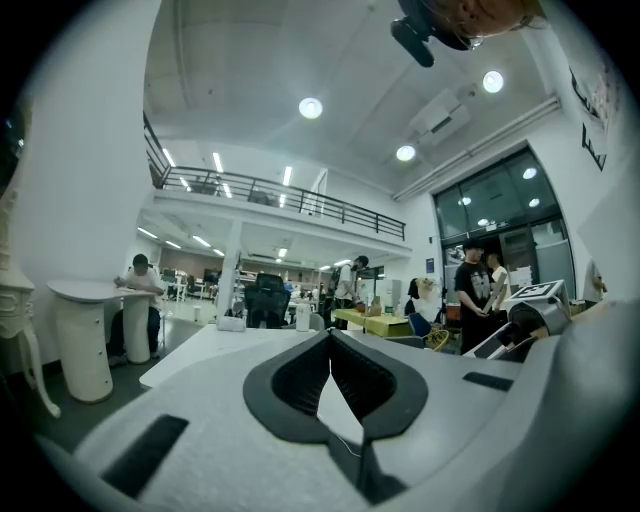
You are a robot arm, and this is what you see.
> What's the z-distance of the spot at pixel (426,142) from the camera (metres)?
around 3.38 meters
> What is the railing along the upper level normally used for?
It keeps people from falling off the edge of the upper floor.
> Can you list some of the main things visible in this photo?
Gripper jaws, tables, people, office chair, balcony railing, ceiling lights
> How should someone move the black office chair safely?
Hold it by the backrest and roll or guide it slowly, watching out for people and furniture nearby.
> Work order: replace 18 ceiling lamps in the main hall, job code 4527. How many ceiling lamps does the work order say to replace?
The work order says to replace 18 ceiling lamps.
> State how much farther from the camera the spot at pixel (386,286) is than the table at (216,348). Measure in metres.
around 4.87 meters
> Determine whether the spot at pixel (383,285) is located at a distance greater than 10 meters from the camera.
no
